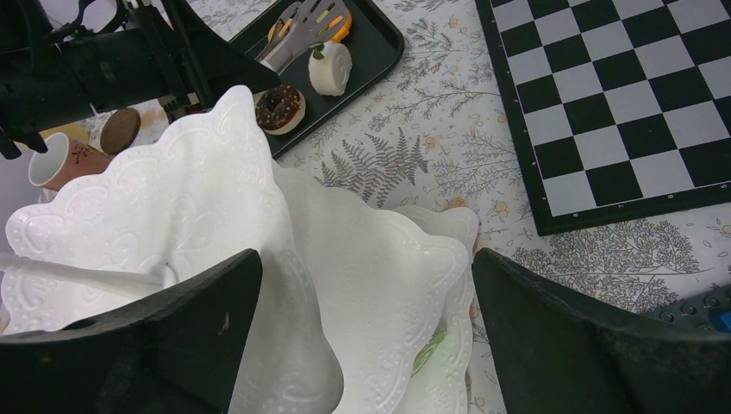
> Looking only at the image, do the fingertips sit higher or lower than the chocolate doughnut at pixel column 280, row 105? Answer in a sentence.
In the image, the fingertips appear lower than the chocolate doughnut at pixel column 280, row 105.
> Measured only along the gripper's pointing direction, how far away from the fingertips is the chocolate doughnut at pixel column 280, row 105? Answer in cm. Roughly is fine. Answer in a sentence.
In the gripper's forward direction, the gap from the tips to the chocolate doughnut at pixel column 280, row 105 measures 33 centimeters.
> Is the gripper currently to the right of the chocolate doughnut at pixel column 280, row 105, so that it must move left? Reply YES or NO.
YES
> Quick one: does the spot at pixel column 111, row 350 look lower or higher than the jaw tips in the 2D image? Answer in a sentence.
The spot at pixel column 111, row 350 is lower in the 2D image.
